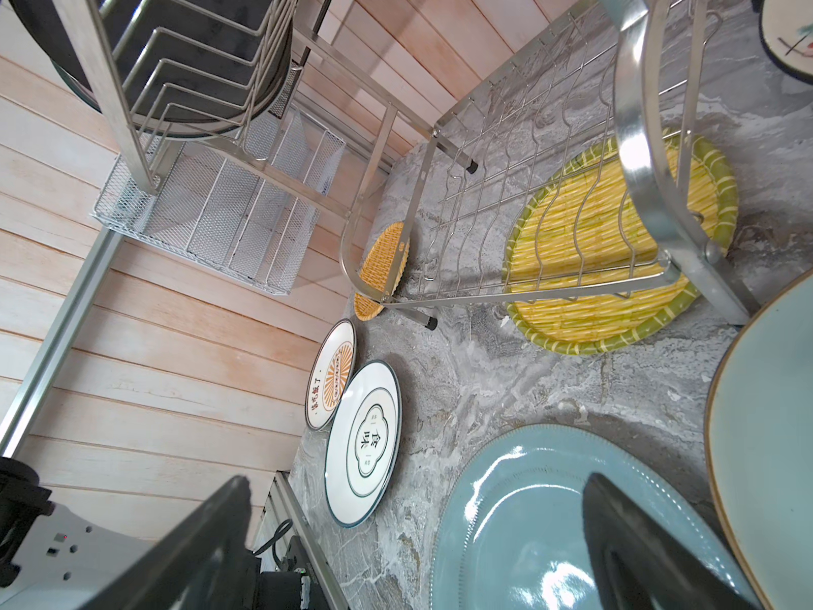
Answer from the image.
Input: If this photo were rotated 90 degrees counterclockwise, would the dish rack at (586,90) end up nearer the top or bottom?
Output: top
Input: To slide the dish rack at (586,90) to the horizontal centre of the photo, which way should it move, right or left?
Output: left
